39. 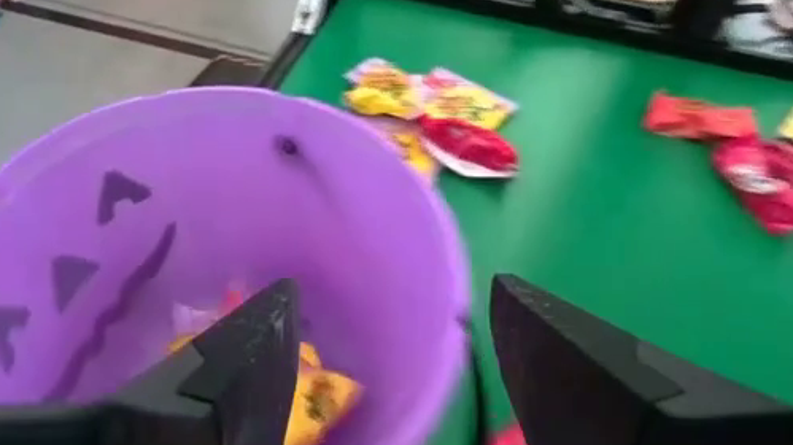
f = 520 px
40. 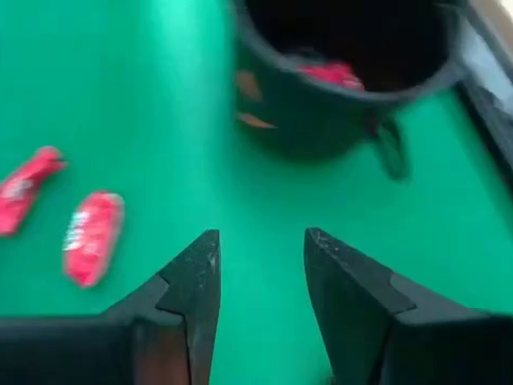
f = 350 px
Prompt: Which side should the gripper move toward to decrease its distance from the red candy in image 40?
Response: left

